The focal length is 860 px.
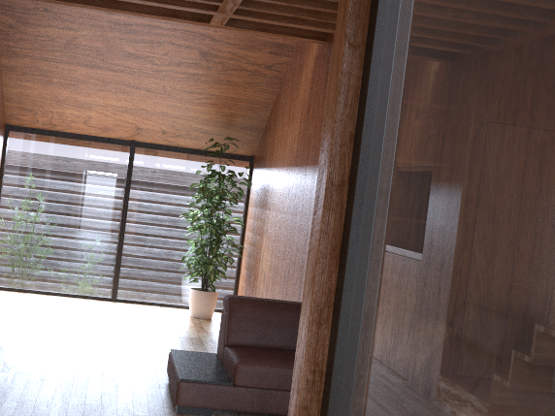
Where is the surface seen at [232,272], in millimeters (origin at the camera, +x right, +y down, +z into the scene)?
(-445, 628, 8449)

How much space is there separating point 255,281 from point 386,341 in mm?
5785

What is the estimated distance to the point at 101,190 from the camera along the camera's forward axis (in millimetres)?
8185

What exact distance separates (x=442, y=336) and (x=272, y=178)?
587 centimetres

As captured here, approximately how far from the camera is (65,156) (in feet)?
26.6

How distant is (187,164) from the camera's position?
27.3 ft

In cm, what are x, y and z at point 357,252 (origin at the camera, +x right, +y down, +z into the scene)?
(19, 10, 202)

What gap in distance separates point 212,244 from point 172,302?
0.92 meters

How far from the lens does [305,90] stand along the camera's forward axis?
6414 mm

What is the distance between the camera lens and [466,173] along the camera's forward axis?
146 centimetres

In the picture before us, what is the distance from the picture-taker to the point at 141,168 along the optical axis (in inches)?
325

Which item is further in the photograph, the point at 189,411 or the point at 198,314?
the point at 198,314

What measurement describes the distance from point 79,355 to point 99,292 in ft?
8.60

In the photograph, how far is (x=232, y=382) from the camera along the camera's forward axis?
4589mm

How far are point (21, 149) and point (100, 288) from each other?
151 centimetres

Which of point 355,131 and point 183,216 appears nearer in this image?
point 355,131

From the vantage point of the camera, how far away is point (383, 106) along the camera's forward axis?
1.96m

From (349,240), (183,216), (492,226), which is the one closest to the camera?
(492,226)

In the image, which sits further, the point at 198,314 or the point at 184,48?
the point at 198,314

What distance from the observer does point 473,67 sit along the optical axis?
1.48 meters

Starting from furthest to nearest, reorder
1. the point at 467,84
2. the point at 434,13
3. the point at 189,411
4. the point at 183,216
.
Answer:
the point at 183,216 → the point at 189,411 → the point at 434,13 → the point at 467,84

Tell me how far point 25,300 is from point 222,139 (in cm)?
234

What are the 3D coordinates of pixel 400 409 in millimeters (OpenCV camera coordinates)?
(230, 379, 1635)
